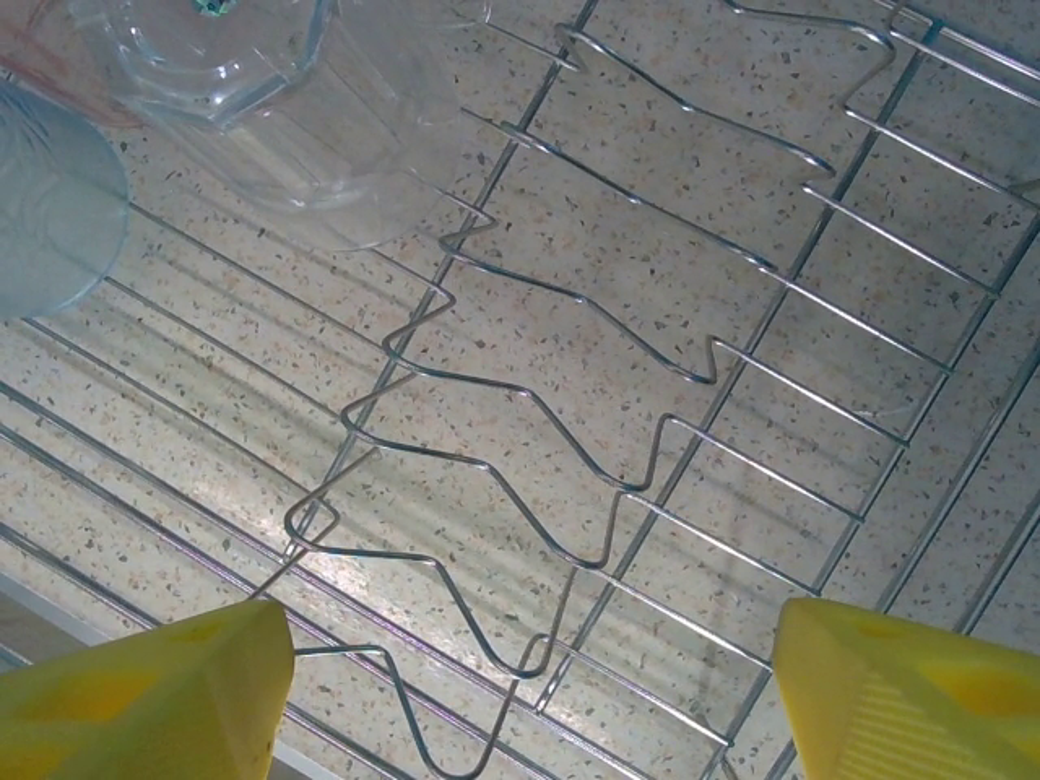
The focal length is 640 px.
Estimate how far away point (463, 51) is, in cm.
25.6
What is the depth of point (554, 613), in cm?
25.4
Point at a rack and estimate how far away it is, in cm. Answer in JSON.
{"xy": [286, 545], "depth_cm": 26.6}
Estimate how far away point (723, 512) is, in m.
0.248
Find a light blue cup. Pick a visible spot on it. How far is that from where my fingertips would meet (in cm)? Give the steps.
Where the fingertips would meet: pixel (531, 632), depth ≈ 9.3 cm
Light blue cup: pixel (62, 179), depth ≈ 21.2 cm
Ahead = object depth − fingertip depth = 21.2 − 9.3 = 11.9 cm
Right of the fingertips ≈ -15.6 cm
Down from the fingertips ≈ -10.8 cm
Total distance = √(ahead² + right² + down²) = √(11.9² + (-15.6)² + (-10.8)²) = 22.4 cm
